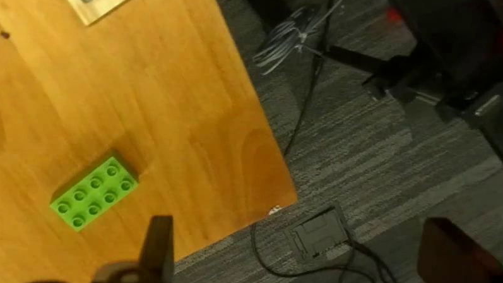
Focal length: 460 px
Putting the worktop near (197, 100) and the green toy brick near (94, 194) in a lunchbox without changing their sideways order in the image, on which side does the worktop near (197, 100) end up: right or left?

right

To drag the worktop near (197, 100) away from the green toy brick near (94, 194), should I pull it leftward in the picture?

no

